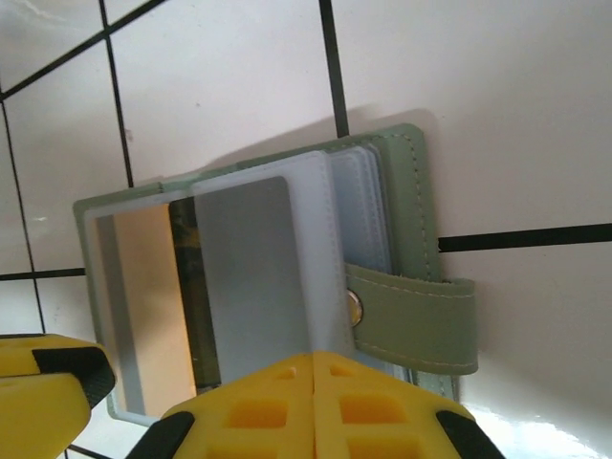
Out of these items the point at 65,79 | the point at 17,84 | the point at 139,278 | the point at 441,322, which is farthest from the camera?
the point at 17,84

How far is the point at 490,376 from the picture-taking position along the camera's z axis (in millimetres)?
96

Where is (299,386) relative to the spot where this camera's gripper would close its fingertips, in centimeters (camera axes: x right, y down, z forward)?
(-0.3, -0.5, -2.1)

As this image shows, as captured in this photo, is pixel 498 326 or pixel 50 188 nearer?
pixel 498 326

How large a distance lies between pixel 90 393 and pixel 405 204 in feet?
0.385

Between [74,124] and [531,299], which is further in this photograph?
[74,124]

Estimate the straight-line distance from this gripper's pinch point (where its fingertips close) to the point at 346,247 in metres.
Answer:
0.033

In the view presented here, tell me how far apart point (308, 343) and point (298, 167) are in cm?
4.8

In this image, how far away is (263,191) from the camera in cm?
10.7

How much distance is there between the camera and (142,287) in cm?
14.7

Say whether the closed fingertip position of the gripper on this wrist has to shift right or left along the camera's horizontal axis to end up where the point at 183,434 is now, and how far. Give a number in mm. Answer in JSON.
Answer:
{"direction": "left", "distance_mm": 21}

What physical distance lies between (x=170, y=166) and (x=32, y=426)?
9.2 cm

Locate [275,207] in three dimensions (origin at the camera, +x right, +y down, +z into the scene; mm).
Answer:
(-8, -7, 106)

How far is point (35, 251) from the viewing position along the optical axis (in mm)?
207

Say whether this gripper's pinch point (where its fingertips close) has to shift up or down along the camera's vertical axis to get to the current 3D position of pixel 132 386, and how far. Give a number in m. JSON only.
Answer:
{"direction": "down", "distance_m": 0.030}

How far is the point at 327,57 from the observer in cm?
10.9

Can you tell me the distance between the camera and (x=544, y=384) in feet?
0.297

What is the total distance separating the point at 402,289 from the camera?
87 mm

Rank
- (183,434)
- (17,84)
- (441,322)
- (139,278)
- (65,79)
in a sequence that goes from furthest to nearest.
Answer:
(17,84)
(65,79)
(139,278)
(441,322)
(183,434)

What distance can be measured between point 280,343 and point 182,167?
77 millimetres

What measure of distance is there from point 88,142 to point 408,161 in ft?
0.486

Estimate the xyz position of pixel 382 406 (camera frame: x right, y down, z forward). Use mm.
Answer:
(14, 32, 70)

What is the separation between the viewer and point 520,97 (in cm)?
8.6

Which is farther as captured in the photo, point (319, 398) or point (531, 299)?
point (531, 299)

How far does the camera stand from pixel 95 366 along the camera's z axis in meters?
0.125

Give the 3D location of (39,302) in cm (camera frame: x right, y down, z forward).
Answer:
(-15.2, 3.9, 21.4)

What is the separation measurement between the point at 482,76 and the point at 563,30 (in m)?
0.017
